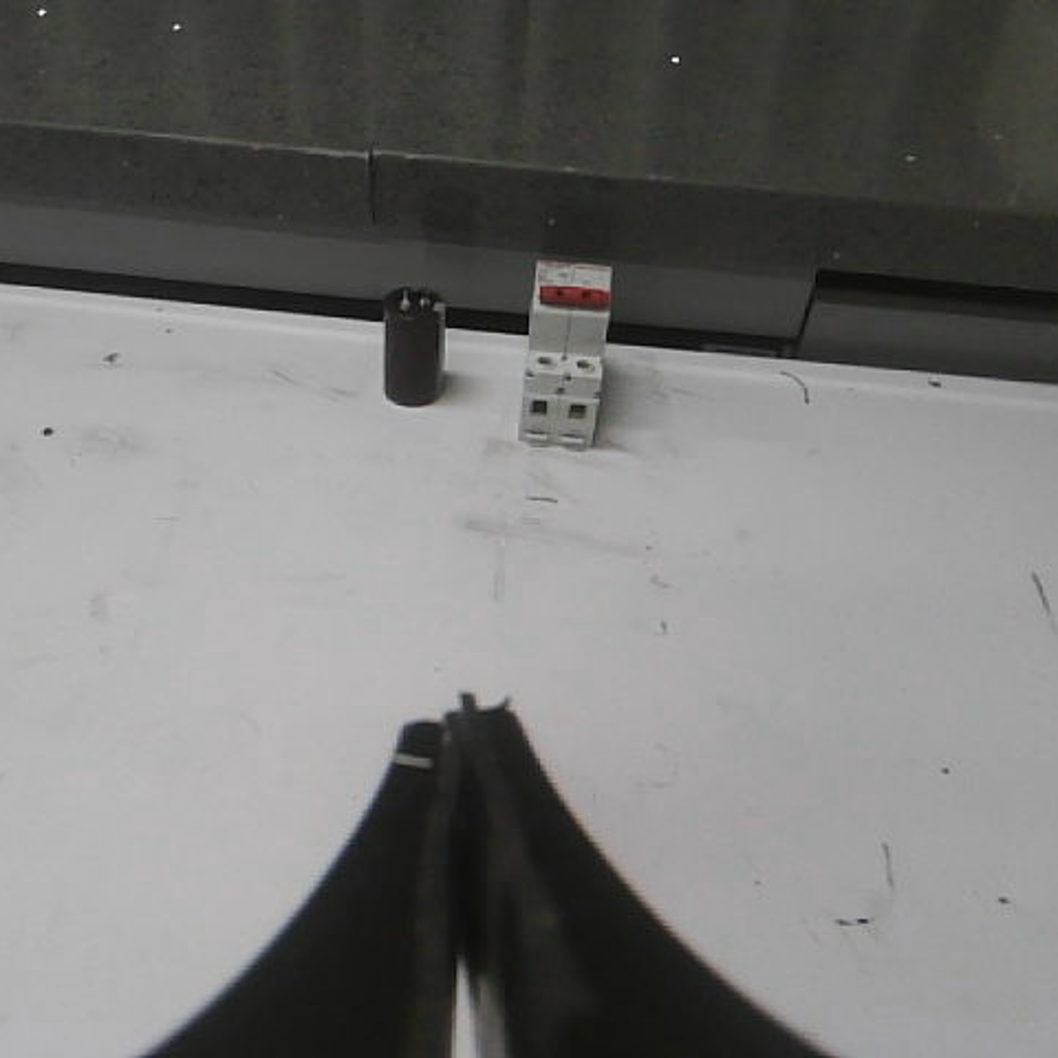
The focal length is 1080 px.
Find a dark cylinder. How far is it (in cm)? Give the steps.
Location: (415, 314)
Edge pixels: (414, 289), (414, 404)
Apparent size = 404 - 289 = 115 px
Real size ≈ 5.6 cm
Depth = focal length × real size / apparent size = 1080 × 5.6 / 115 = 52.6 cm
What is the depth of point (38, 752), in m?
0.378
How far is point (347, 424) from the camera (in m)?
0.525
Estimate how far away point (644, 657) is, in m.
0.421
